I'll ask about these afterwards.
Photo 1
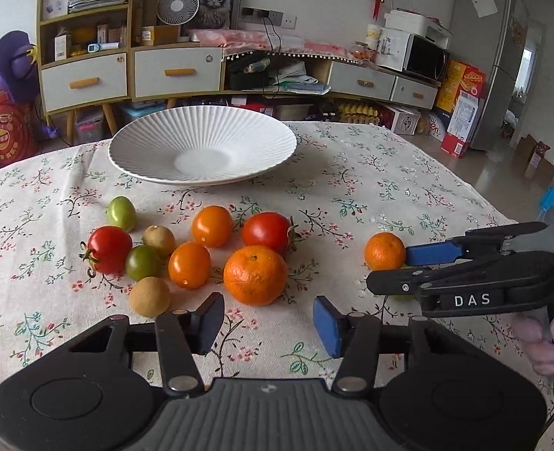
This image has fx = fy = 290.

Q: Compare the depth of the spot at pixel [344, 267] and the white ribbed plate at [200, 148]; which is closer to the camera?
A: The spot at pixel [344, 267].
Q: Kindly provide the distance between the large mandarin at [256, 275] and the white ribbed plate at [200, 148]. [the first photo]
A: Around 22.6 cm.
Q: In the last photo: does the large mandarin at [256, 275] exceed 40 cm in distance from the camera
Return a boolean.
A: False
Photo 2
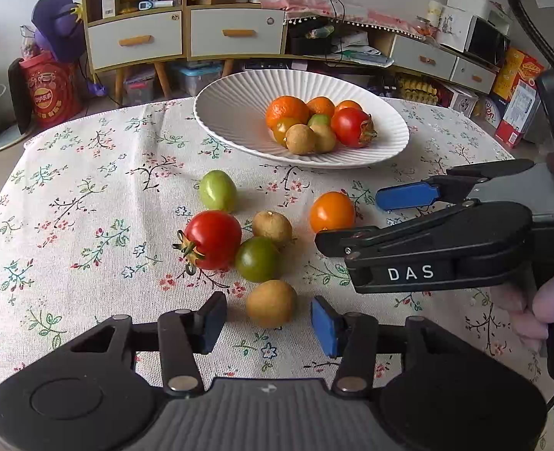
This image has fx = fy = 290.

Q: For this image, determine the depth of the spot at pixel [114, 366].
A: Around 5.8 cm.
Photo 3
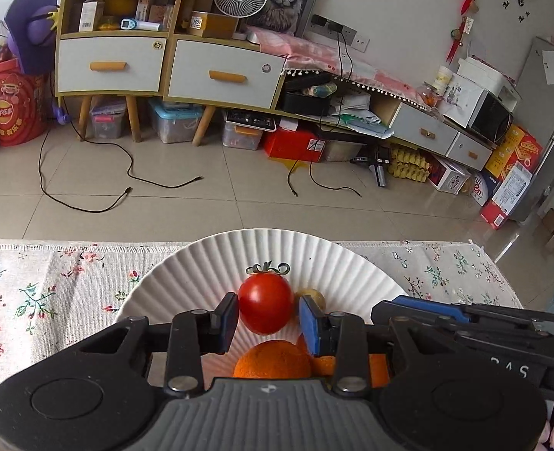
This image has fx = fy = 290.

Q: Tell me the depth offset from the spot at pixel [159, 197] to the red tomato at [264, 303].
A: Around -60.8 cm.
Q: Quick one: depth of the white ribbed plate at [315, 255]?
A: Around 20.8 cm.
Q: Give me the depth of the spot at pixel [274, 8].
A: Around 88.8 cm.
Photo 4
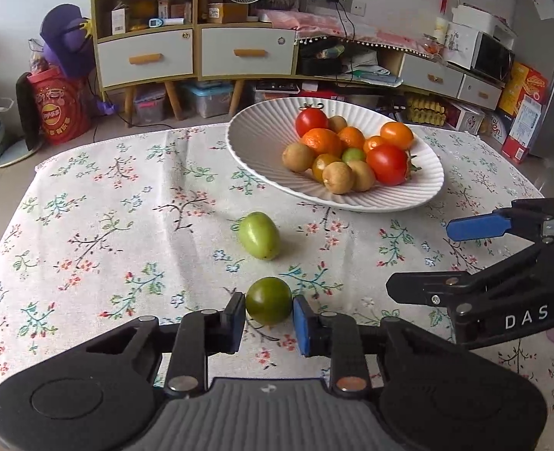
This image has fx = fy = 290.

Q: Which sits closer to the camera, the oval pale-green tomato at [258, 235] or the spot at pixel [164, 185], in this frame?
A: The oval pale-green tomato at [258, 235].
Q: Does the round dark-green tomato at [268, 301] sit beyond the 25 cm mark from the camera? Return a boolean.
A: False
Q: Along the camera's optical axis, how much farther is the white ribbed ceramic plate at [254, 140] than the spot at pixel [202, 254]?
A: Around 6.4 cm.
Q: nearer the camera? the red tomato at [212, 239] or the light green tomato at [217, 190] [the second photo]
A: The red tomato.
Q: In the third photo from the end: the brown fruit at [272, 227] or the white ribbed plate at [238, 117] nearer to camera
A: The brown fruit.
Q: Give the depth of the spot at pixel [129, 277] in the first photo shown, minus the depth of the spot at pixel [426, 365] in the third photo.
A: 13.1 cm.
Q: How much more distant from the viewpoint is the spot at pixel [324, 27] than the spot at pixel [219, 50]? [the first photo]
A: Around 33.9 cm.
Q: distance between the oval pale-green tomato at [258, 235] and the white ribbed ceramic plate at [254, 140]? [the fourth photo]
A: Around 11.4 cm.
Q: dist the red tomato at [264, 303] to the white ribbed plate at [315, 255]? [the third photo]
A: Around 7.7 cm.
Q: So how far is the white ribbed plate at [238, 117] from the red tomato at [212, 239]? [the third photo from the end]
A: Around 15.7 cm.
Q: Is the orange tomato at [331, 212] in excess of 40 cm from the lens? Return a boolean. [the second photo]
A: False
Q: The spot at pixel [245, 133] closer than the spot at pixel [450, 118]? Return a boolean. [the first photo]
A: True
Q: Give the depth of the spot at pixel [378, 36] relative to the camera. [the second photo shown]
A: Around 109.2 cm.
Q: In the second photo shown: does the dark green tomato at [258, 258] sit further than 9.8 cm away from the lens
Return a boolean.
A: True
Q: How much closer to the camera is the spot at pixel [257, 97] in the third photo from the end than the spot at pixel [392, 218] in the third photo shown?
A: 75.6 cm.
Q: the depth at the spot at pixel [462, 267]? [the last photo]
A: Around 20.9 cm.
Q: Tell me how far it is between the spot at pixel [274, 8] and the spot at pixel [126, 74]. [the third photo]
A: Around 62.4 cm.
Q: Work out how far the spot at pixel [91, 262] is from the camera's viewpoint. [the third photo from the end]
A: Around 16.6 cm.
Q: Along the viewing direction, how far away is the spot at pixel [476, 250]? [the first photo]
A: Around 19.1 cm.
